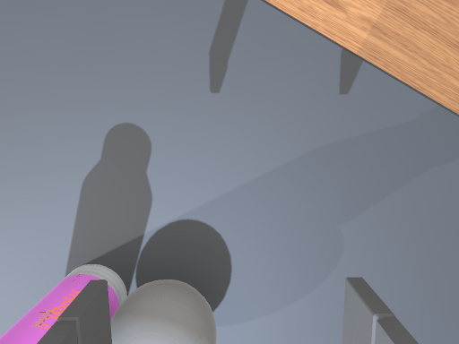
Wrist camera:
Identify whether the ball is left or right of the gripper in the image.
left
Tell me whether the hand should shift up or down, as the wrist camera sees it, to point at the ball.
down
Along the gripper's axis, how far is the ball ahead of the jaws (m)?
0.07m
